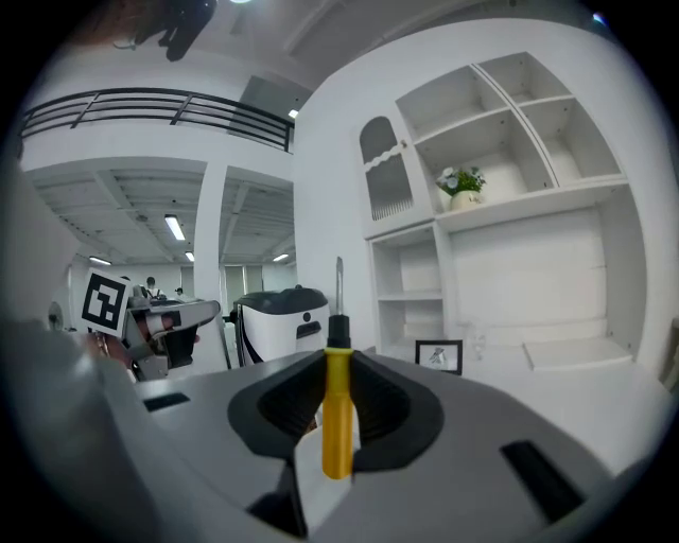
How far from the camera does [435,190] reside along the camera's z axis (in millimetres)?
558

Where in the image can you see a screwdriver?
[336,425]

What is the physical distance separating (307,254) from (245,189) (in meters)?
1.357

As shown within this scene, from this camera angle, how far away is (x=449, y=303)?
0.450m

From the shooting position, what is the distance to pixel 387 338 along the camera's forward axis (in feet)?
2.204

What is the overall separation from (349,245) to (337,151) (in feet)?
2.784

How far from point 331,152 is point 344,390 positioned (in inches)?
63.56

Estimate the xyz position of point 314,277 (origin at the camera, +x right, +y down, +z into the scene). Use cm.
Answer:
(-24.3, 4.2, 141.8)

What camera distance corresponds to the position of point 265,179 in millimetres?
1616

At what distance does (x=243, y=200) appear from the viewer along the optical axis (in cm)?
206.6

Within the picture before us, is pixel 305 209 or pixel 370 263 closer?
pixel 370 263

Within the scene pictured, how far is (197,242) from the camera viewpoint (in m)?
1.055

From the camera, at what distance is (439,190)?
0.615 m

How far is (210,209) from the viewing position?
113.2 cm

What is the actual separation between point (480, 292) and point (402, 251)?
1.373 ft

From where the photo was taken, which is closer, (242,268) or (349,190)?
(349,190)

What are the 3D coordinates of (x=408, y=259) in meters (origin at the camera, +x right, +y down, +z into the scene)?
(0.349, -0.069, 0.788)

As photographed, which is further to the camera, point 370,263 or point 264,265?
point 264,265
